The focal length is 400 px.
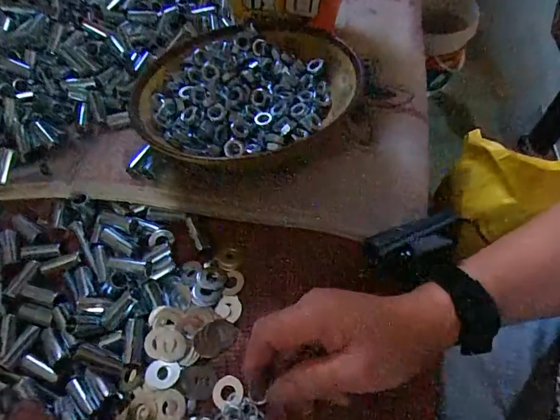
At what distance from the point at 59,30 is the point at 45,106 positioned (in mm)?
93

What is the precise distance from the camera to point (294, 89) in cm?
37.2

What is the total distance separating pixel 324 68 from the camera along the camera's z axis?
14.48 inches

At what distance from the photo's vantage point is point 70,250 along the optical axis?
340mm

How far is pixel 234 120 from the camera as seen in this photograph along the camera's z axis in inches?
14.03

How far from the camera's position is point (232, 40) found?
392 mm

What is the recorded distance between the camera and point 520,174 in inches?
15.90

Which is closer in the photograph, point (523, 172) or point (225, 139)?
point (225, 139)

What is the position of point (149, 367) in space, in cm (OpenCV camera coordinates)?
(-9.2, 11.1, 28.5)

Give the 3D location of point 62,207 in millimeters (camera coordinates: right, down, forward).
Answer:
(-191, -3, 355)

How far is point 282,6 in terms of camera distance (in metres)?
0.40

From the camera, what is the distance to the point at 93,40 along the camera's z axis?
0.43m

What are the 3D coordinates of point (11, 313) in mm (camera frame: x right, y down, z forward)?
(-210, 81, 316)

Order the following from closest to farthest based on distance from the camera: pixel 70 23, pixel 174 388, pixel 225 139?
pixel 174 388 → pixel 225 139 → pixel 70 23

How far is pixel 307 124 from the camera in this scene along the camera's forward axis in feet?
1.13

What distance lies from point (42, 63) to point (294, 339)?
377mm

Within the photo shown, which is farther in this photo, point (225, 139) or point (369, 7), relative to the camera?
point (369, 7)

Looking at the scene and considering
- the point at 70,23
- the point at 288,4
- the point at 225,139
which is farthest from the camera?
the point at 70,23

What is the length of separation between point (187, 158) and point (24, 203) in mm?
155

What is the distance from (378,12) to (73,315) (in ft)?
1.47

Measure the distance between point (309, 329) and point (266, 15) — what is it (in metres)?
0.31

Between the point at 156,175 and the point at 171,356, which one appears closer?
the point at 171,356

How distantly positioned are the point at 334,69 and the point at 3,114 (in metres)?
0.32
